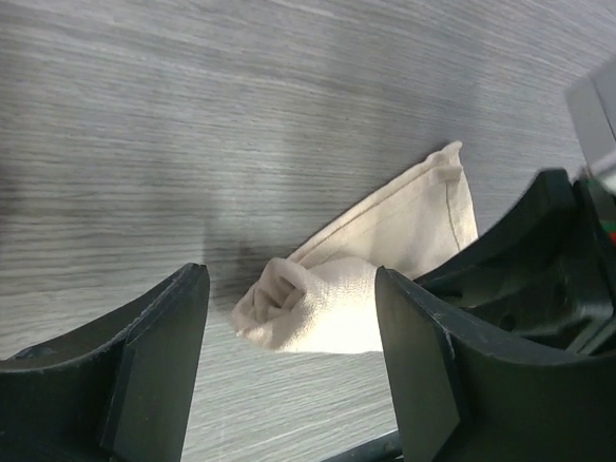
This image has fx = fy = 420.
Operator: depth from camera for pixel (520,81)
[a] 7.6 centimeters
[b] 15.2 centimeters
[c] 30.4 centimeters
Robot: c
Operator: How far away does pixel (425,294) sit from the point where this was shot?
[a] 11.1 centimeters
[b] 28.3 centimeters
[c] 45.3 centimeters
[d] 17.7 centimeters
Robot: a
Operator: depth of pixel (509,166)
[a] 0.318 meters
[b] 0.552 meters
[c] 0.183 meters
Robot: a
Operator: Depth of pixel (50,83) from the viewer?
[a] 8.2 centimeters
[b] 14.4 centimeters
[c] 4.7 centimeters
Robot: b
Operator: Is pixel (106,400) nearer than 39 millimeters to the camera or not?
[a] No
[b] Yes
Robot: a
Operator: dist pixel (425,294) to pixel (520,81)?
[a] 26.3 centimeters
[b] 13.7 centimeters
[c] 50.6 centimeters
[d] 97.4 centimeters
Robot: a
